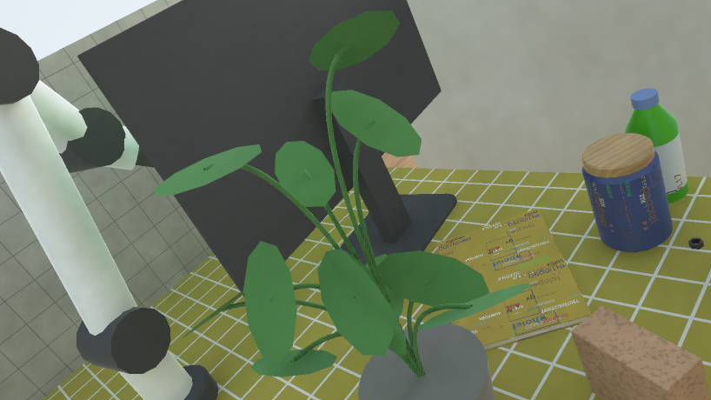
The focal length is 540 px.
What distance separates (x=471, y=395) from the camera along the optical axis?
0.454 meters

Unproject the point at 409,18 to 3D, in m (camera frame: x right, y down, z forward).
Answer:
(0.097, -0.322, 0.959)

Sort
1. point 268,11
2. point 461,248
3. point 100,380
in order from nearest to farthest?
point 268,11, point 461,248, point 100,380

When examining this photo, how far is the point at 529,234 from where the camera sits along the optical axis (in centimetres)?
75.9

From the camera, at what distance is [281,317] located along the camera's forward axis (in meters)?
0.397

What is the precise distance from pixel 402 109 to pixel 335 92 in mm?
516

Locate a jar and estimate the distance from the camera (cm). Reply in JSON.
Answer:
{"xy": [627, 192], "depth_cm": 61.3}

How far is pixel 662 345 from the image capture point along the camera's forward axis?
44.6 centimetres

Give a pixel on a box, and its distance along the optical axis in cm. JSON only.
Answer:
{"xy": [640, 369], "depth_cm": 43.7}

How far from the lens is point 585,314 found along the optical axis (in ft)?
1.982

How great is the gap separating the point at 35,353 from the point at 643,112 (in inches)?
40.91

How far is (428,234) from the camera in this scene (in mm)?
865

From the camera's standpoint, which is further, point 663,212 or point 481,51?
point 481,51

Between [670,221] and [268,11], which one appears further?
[268,11]

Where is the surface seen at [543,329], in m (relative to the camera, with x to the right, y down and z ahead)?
(0.214, 0.147, 0.616)

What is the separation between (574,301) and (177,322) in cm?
69.4

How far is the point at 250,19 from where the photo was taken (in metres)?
0.704

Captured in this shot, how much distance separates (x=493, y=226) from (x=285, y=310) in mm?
488

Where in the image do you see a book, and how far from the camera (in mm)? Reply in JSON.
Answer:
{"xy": [512, 264], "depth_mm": 722}

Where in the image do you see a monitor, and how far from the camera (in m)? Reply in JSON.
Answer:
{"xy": [269, 97], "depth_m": 0.727}

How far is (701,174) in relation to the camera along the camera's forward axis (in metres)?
1.070
